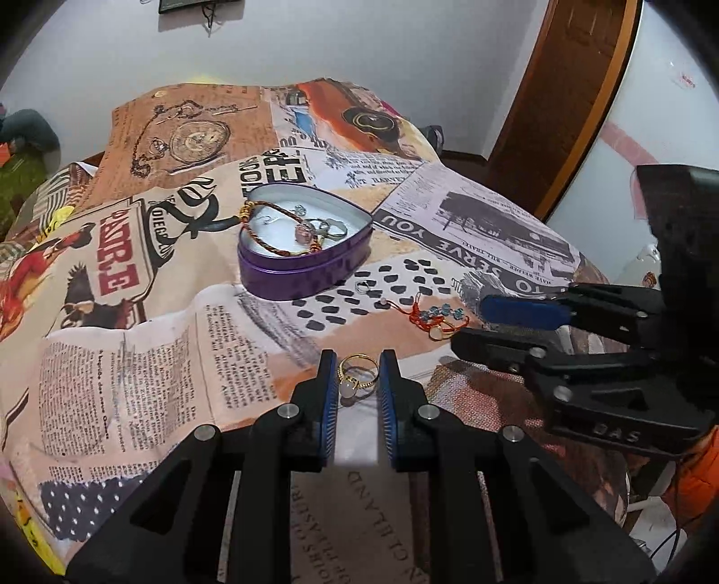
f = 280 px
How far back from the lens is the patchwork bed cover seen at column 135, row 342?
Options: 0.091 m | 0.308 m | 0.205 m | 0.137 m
0.137 m
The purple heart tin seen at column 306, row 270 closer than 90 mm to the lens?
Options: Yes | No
No
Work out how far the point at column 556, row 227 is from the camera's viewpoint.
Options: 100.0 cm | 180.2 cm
100.0 cm
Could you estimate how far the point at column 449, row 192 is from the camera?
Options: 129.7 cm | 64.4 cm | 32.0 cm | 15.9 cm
32.0 cm
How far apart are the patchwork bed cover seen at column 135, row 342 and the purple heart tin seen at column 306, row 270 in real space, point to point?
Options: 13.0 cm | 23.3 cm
13.0 cm
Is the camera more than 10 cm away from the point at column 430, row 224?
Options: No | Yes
Yes
